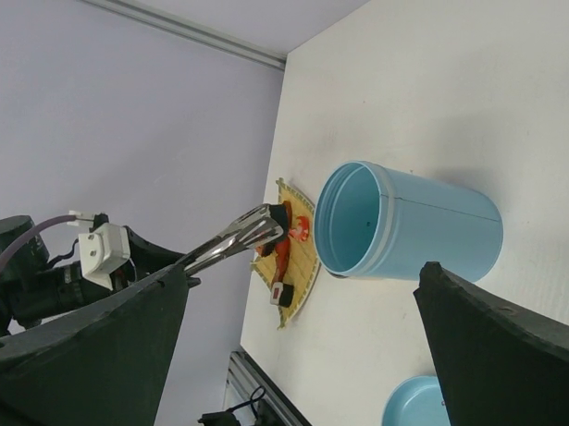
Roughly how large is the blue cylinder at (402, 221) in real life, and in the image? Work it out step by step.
Real span ~ 18.3 cm
Endpoints: (314, 217), (502, 226)
Apparent span = sqrt((502 - 314)**2 + (226 - 217)**2) = 188 px
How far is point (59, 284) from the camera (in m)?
0.449
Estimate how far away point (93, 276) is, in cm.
41.6
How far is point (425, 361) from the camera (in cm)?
45.3
